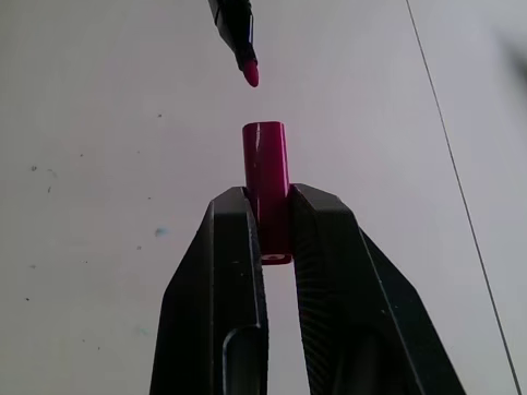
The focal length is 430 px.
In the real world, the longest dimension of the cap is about 3 centimeters.
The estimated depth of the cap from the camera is 10 centimeters.
